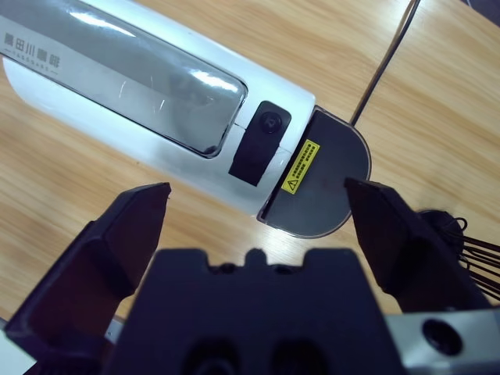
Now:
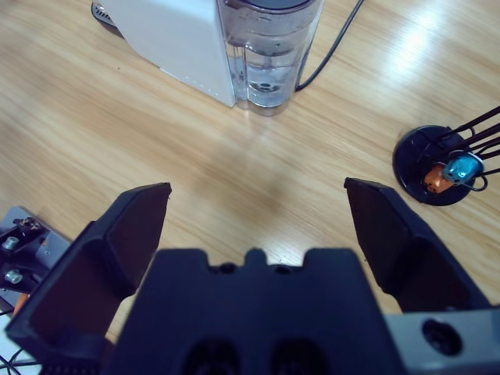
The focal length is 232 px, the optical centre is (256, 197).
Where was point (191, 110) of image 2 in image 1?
[213, 203]
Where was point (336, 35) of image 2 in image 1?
[349, 118]
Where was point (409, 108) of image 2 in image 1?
[412, 192]
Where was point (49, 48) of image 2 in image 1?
[57, 138]
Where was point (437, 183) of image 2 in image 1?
hidden
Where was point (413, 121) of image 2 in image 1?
[414, 204]
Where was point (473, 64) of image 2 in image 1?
[478, 141]
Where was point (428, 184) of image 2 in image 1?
hidden
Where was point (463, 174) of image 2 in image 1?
hidden
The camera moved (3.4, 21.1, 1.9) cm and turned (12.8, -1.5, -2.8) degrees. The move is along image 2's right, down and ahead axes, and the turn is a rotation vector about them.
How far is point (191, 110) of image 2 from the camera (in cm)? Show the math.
Same point in image 1: (213, 203)
Lens distortion: small
Corrected for the turn = (213, 203) rotated by (-12.8, 1.5, 2.8) degrees = (217, 254)
Shift in y = 254 - 110 = 144 px
Pixels from centre = 254 - 197 = 57 px
Depth = (focal length · move down - pixels from centre · move ahead) / shift = (232 · 21.1 - 57 · 1.9) / 144 = (4895.2 - 108.3) / 144 = 4786.9 / 144 = 33.2 cm
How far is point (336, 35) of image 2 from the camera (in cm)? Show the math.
Same point in image 1: (349, 118)
Lens distortion: small
Corrected for the turn = (349, 118) rotated by (-12.8, 1.5, 2.8) degrees = (354, 177)
Shift in y = 177 - 35 = 142 px
Pixels from centre = 177 - 197 = -20 px
Depth = (focal length · move down - pixels from centre · move ahead) / shift = (232 · 21.1 - (-20) · 1.9) / 142 = (4895.2 - (-38)) / 142 = 4933.2 / 142 = 34.7 cm
